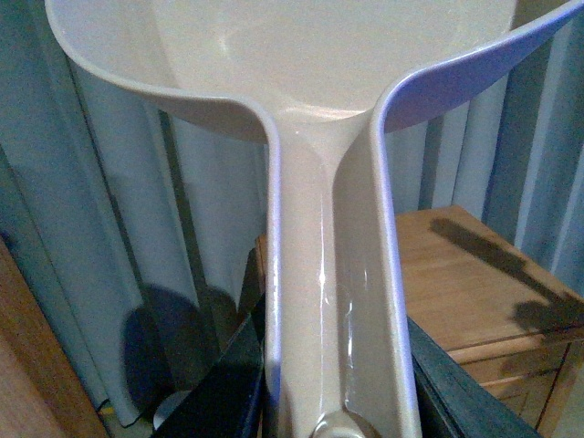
I want to know how far the spot at pixel 288,359 is from the camera. Give it in centimeters. Reply in plain English.
Close to 7.6 cm.

Estimate the camera's range to the spot at pixel 280,45. Give it in centimeters. Reply in plain English.
18.5 cm, roughly.

What distance separates the spot at pixel 106,176 from the camera in centimeters? Reply in plain English.
Close to 70.0 cm.

Depth estimate for the spot at pixel 307,30, please. Give it in centimeters. Reply in plain English.
Roughly 18.3 cm from the viewpoint.

